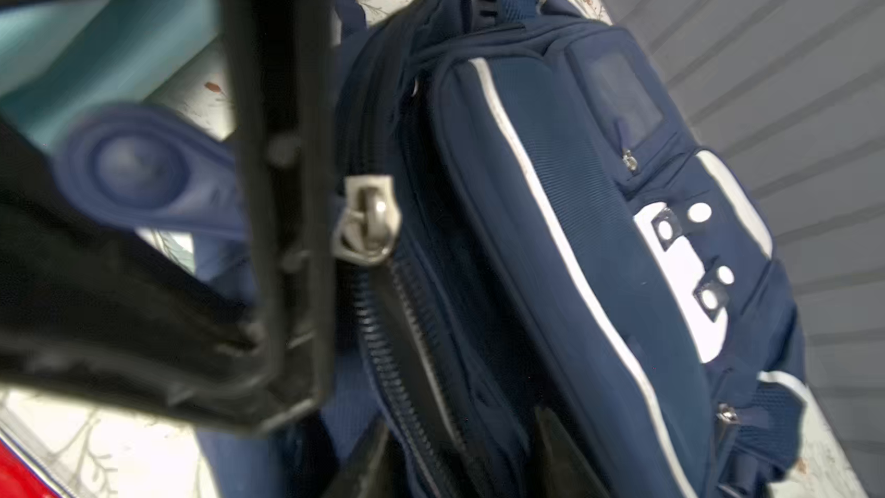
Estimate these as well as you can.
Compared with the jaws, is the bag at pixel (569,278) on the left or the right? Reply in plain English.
Confirmed: right.

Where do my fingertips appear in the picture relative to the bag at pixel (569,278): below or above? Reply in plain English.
The fingertips appear below the bag at pixel (569,278) in the picture.

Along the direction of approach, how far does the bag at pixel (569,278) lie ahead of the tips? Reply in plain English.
About 0.043 m, forward only.

